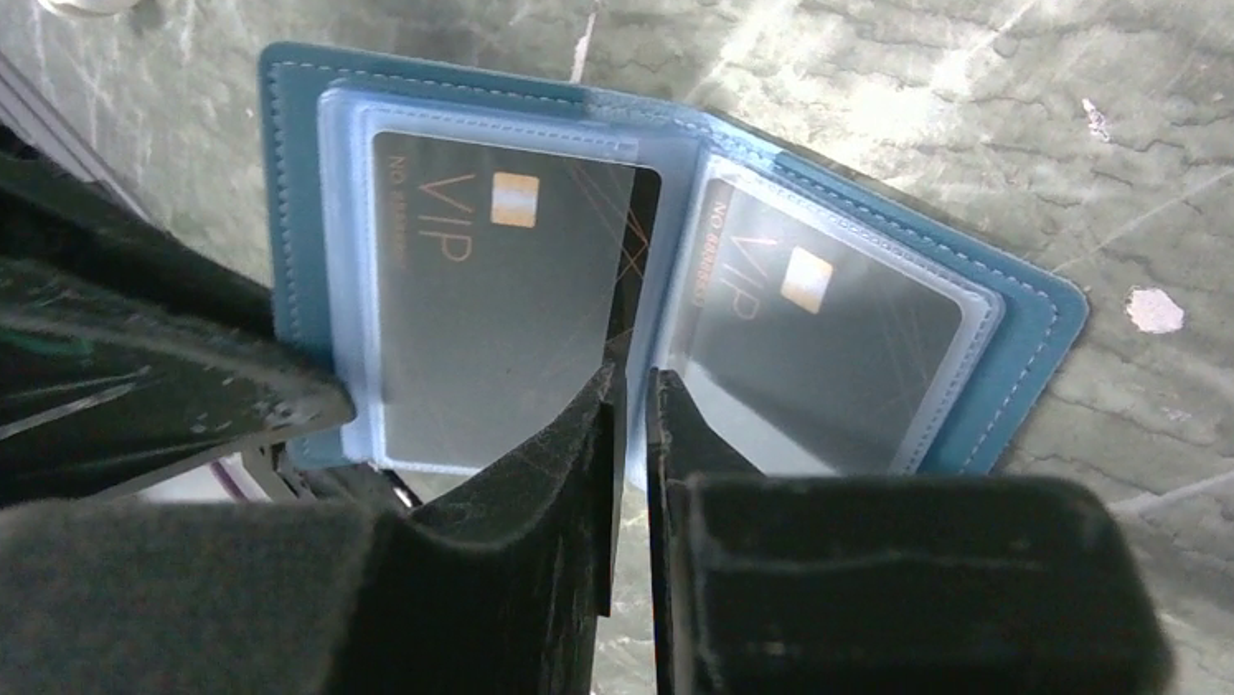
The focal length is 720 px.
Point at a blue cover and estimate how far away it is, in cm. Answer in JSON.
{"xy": [518, 108], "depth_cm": 12.9}
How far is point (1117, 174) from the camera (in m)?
0.10
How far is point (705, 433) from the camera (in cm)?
10.5
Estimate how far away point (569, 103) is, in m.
0.13
